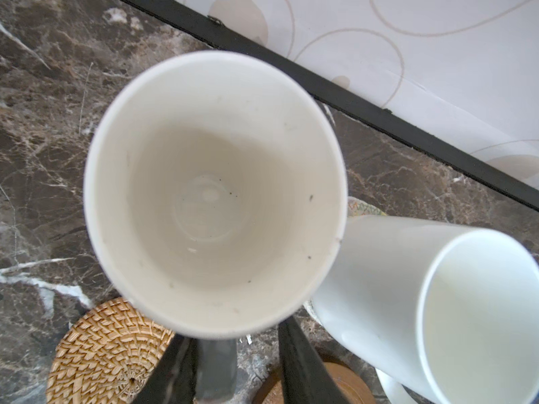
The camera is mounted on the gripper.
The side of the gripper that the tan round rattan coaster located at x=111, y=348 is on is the left.
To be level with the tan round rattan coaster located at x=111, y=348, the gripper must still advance 3 centimetres.
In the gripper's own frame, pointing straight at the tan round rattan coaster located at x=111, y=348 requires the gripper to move down.
